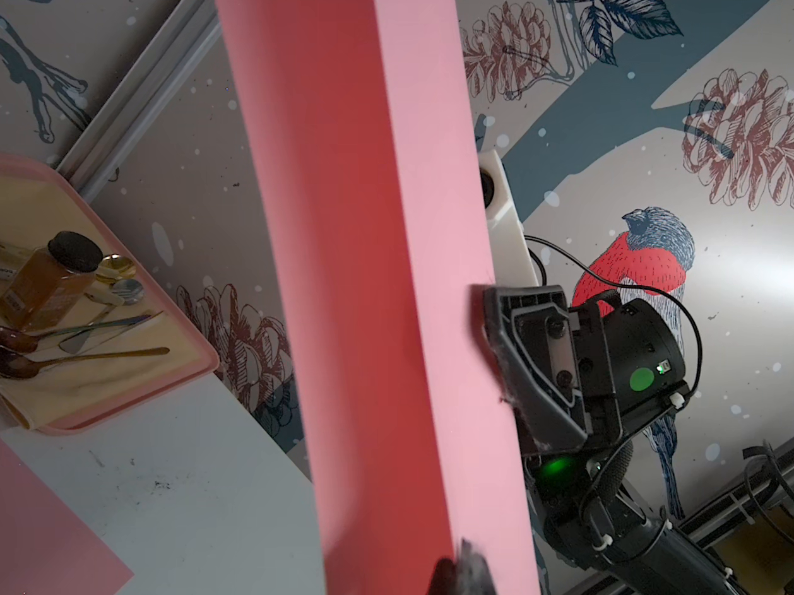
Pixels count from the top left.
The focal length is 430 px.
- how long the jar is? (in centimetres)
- around 11.7 cm
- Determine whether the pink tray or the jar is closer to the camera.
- the jar
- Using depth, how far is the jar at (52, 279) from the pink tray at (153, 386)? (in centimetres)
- around 15.7 cm
